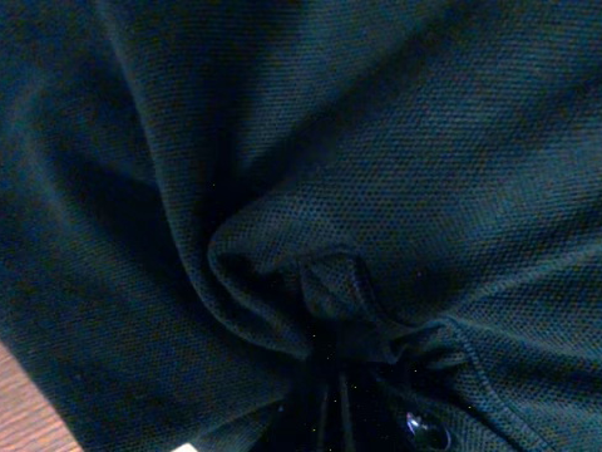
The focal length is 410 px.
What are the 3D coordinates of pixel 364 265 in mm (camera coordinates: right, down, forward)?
(15, 9, 92)

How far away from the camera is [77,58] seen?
0.128 metres

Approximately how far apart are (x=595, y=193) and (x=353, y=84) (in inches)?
2.27

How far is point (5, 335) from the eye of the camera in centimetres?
13.7

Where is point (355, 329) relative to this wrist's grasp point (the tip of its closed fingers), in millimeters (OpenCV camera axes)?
(6, -10, 3)

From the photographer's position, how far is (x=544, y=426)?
93 mm

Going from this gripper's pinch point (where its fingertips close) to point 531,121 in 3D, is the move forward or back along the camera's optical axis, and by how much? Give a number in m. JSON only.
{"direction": "back", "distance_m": 0.017}

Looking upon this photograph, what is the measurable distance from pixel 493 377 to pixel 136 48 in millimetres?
119

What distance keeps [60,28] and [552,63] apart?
0.445 ft

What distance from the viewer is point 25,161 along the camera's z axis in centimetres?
13.7

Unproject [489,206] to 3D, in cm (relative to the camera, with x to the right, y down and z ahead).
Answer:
(4.0, -0.4, 8.3)

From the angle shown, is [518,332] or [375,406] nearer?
[375,406]

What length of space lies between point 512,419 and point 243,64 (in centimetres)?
10.9

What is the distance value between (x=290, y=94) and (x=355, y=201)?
33 mm

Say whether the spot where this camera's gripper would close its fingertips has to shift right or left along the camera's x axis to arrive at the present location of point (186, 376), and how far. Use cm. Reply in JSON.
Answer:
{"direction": "left", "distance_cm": 3.9}

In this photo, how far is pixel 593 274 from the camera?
83 mm

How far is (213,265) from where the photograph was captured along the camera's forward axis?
0.103 meters

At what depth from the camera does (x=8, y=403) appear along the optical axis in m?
0.157

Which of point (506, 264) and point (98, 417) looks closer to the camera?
point (506, 264)

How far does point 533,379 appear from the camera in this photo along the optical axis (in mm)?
91

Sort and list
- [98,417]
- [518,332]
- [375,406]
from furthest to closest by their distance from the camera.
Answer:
[98,417] → [518,332] → [375,406]

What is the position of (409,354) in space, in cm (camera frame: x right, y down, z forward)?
(2.7, 3.1, 9.8)

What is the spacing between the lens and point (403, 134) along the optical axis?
0.083 metres

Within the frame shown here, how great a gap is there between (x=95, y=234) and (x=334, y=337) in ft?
0.256

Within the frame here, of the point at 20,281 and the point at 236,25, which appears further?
the point at 20,281

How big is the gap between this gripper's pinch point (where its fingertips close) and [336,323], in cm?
1.2

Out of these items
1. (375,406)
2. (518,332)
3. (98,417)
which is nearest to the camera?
(375,406)
